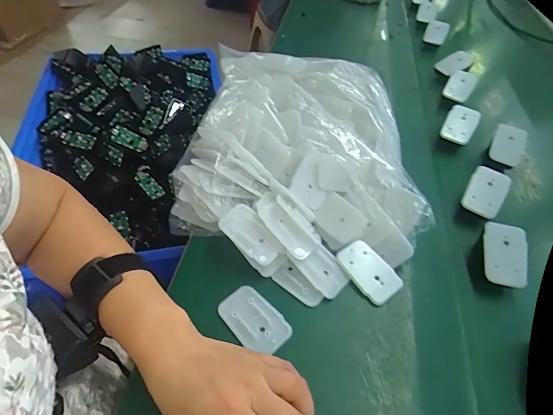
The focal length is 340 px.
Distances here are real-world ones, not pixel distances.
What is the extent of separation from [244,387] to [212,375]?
0.024 meters

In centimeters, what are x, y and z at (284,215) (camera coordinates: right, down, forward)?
(0.9, 0.8, 36.7)

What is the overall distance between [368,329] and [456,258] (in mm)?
156

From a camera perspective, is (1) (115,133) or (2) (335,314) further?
(1) (115,133)

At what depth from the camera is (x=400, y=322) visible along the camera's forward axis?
1.106ft

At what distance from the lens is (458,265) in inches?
15.64

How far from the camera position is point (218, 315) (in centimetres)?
33.5

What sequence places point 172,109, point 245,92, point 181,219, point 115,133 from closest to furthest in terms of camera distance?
point 181,219 → point 245,92 → point 115,133 → point 172,109

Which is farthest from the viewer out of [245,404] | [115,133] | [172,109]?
[172,109]

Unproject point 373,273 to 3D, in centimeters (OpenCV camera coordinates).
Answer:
(10.2, 7.0, 36.1)

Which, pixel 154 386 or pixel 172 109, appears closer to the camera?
pixel 154 386

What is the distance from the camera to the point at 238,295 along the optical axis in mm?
348

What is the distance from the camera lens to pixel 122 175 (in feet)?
2.148

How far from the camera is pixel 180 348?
0.866 ft

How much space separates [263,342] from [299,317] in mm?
42

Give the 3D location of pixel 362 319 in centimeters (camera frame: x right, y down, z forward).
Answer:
(8.4, 10.9, 33.4)

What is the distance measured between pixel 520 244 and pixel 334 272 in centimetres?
19.9

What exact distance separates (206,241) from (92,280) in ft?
0.428

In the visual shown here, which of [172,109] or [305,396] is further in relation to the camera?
[172,109]

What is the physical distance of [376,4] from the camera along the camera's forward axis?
829 mm

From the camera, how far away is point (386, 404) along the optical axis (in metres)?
0.290

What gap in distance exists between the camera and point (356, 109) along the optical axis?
0.429 metres

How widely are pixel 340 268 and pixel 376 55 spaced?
1.906 ft
